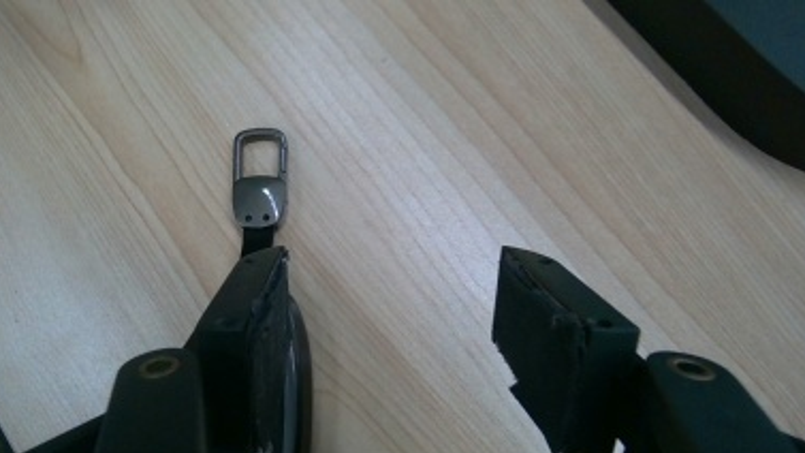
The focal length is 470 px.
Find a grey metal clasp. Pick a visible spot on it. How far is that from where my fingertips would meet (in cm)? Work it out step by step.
Where the fingertips would meet: at (390, 283), depth ≈ 11.2 cm
Grey metal clasp: at (259, 191), depth ≈ 17.6 cm
Forward = object depth - fingertip depth = 17.6 - 11.2 = 6.4 cm
Right of the fingertips ≈ -4.5 cm
Down from the fingertips ≈ -3.1 cm
Straight-line distance = sqrt(forward^2 + right^2 + down^2) = sqrt(6.4^2 + (-4.5)^2 + (-3.1)^2) = 8.4 cm
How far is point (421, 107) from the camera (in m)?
0.19
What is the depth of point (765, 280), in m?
0.18
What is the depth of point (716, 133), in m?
0.19
